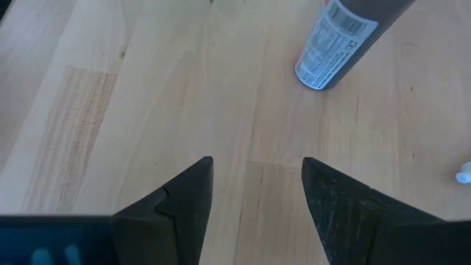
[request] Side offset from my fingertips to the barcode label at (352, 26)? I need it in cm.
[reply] right 4.4
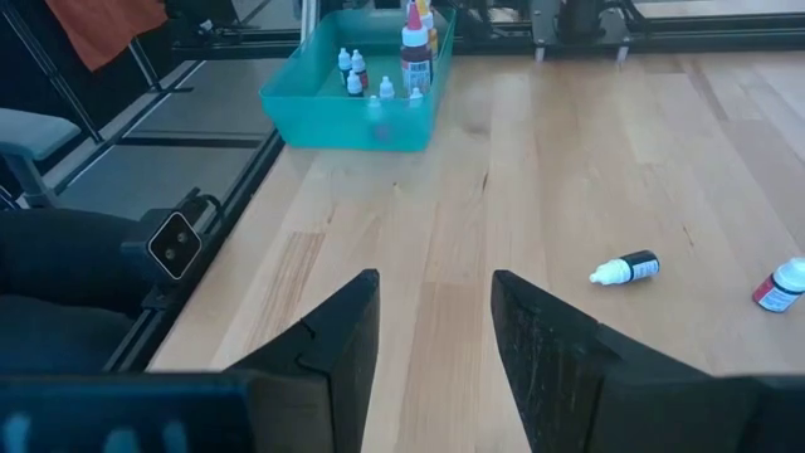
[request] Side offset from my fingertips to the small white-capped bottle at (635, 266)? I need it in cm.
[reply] right 15.9
